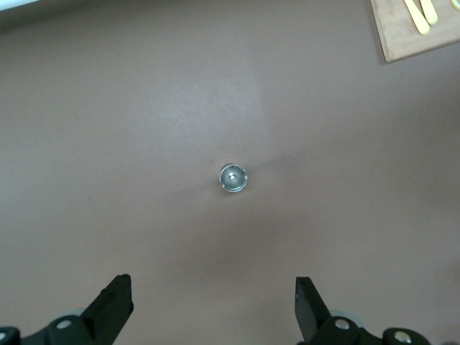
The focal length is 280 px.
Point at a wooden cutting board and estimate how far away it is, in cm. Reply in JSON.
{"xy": [402, 36], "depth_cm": 56.4}
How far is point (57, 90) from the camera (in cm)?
55.3
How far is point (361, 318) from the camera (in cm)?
64.7
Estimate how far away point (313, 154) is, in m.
0.60
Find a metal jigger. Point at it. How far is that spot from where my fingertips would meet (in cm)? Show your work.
Where the fingertips would meet: at (215, 280), depth ≈ 16.4 cm
Metal jigger: at (233, 178), depth ≈ 58.2 cm
Forward = object depth − fingertip depth = 58.2 − 16.4 = 41.8 cm
Right of the fingertips ≈ 1.2 cm
Down from the fingertips ≈ -5.6 cm
Distance = √(forward² + right² + down²) = √(41.8² + 1.2² + (-5.6)²) = 42.2 cm
